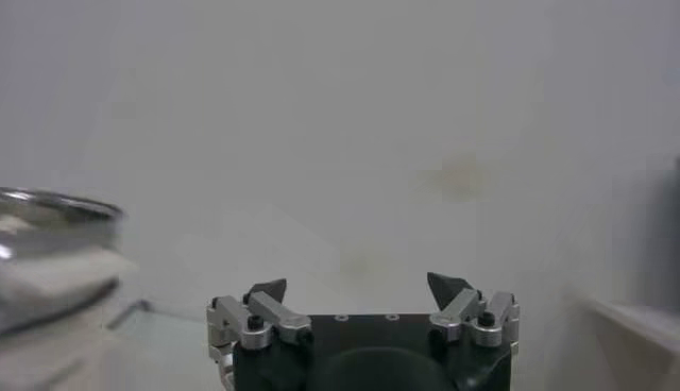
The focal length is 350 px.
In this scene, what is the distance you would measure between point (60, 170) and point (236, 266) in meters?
0.398

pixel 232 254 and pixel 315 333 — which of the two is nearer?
pixel 315 333

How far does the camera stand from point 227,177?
2.019ft

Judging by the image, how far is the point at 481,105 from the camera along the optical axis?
576 millimetres

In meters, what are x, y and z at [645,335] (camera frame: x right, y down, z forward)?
(0.397, 0.174, 0.454)

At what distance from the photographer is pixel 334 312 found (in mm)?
608

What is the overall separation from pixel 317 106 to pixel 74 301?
43.3cm

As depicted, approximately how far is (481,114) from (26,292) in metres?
0.595

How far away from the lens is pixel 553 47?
0.565 metres

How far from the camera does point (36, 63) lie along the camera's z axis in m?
0.675

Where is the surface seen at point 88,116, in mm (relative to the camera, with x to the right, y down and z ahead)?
(-488, -165, 666)

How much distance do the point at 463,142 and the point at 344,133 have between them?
199 mm

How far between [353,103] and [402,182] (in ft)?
0.511

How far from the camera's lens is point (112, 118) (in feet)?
2.168

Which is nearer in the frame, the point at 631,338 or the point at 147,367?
the point at 147,367

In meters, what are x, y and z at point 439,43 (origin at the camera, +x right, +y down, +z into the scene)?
(0.160, -0.262, 0.575)

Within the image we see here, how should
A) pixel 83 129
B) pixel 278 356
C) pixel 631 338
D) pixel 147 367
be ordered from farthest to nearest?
pixel 83 129, pixel 631 338, pixel 147 367, pixel 278 356

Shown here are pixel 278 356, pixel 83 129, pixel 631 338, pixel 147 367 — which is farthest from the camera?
pixel 83 129

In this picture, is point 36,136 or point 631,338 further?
point 36,136

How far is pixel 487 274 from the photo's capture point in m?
0.590

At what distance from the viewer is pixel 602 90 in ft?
1.852

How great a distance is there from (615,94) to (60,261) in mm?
752

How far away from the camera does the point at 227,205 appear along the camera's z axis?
61.3cm
